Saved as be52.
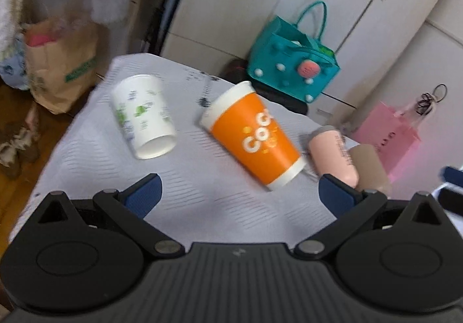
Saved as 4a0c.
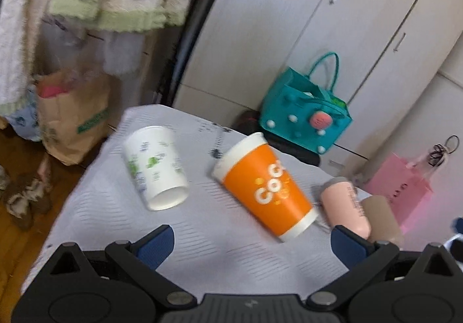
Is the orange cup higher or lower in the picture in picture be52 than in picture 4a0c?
higher
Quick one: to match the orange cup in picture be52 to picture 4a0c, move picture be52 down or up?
down
